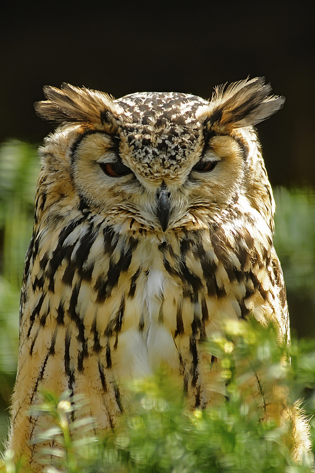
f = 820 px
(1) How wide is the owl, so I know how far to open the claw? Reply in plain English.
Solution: The real-world width of the owl is close to 0.191 metres.
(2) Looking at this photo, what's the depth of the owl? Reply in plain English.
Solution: The distance from the camera to the owl is 0.580 metres.
